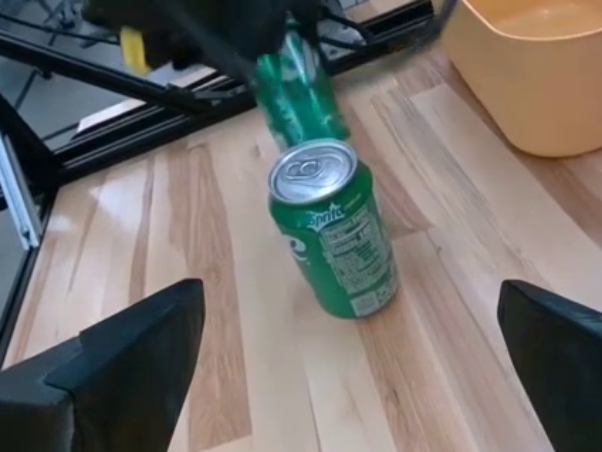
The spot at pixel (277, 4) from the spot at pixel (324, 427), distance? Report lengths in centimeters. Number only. 25.9
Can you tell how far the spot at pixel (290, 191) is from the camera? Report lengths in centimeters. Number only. 26.8
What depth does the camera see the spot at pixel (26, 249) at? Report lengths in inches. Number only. 21.5
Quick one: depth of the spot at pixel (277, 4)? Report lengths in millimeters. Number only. 266
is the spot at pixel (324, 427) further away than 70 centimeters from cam No.
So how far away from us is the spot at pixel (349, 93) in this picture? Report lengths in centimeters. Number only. 55.0
